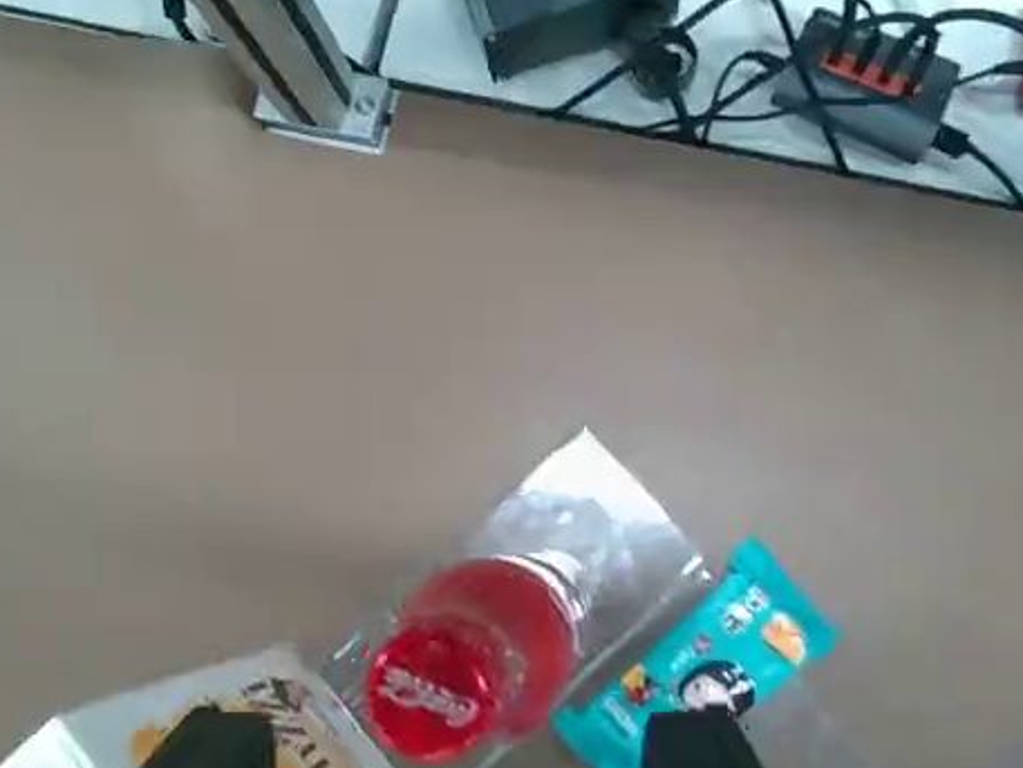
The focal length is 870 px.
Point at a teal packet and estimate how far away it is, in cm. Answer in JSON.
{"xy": [753, 632], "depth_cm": 36.9}
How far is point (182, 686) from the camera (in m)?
0.264
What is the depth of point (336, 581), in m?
0.516
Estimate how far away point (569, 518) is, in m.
0.358
